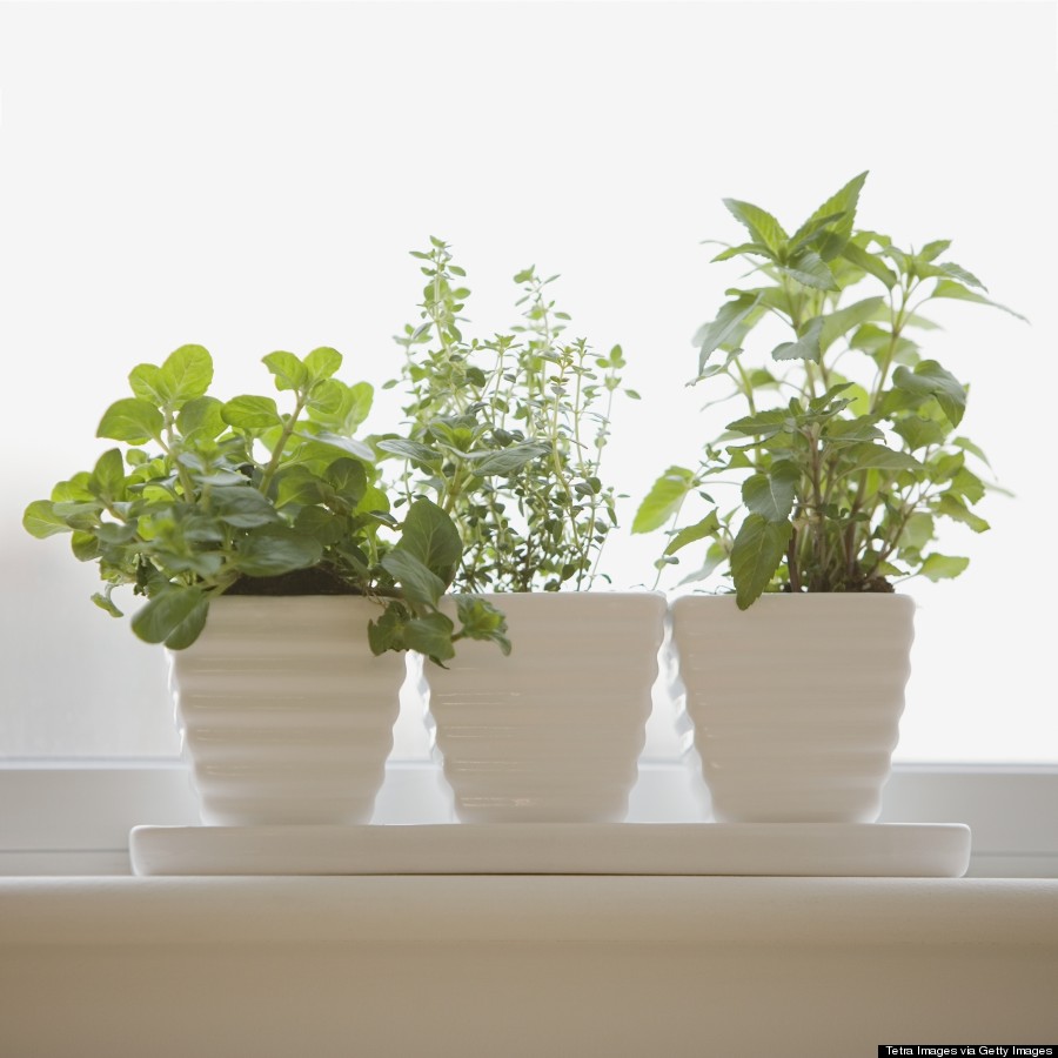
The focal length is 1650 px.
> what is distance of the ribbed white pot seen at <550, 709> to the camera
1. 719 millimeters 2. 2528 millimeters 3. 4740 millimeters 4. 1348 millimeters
1
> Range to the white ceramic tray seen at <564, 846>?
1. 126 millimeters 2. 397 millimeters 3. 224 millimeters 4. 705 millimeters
4
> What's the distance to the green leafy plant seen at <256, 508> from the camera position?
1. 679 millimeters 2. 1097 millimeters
1
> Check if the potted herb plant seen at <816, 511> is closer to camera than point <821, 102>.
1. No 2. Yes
2
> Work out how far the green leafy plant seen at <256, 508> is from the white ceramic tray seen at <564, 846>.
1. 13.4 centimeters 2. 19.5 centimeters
2
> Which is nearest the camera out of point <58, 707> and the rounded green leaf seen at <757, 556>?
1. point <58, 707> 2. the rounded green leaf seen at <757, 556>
2
